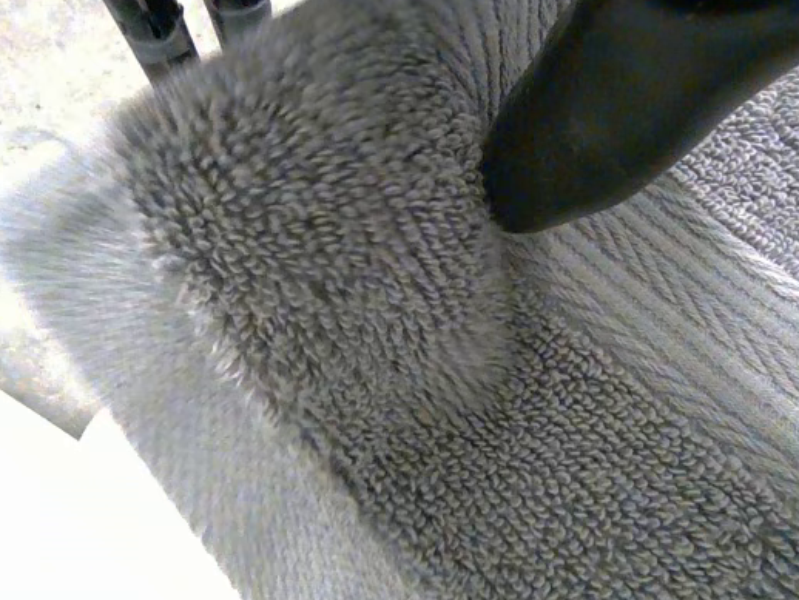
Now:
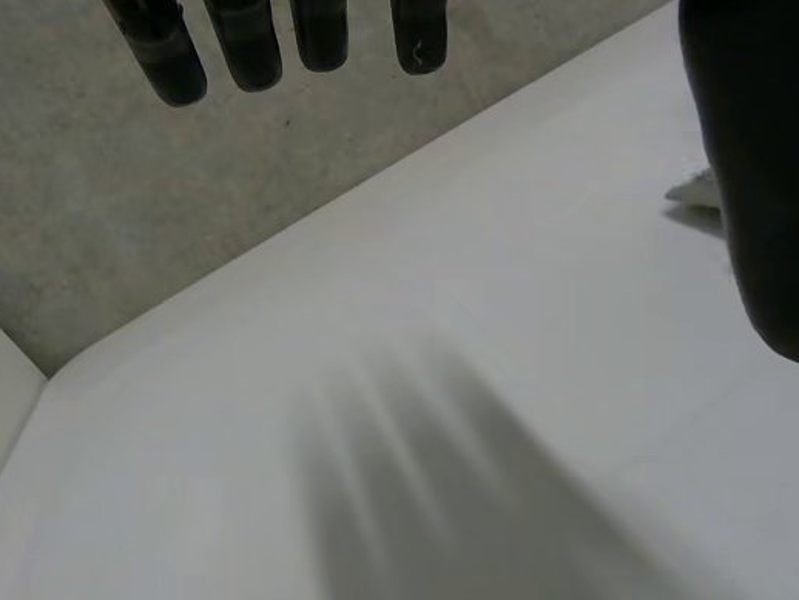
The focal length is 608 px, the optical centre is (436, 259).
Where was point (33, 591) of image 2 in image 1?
out of view
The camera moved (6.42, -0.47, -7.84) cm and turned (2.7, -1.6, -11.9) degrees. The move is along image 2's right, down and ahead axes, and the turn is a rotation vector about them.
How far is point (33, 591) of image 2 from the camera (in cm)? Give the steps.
In image 1: out of view, so can't triangulate
Depth ≈ 32.4 cm
